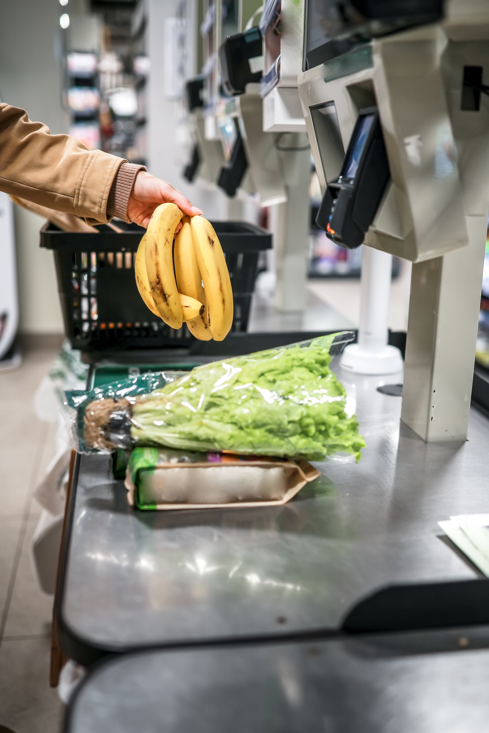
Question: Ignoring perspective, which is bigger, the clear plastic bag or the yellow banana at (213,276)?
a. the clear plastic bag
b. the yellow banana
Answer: a

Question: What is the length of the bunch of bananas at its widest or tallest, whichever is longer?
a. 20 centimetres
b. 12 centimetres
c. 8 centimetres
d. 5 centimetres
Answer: a

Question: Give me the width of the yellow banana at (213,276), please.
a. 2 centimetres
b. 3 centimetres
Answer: b

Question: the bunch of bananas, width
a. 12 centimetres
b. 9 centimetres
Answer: a

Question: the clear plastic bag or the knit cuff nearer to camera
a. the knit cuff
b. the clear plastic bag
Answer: b

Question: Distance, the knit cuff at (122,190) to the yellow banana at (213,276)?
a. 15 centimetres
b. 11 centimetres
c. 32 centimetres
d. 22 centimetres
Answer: d

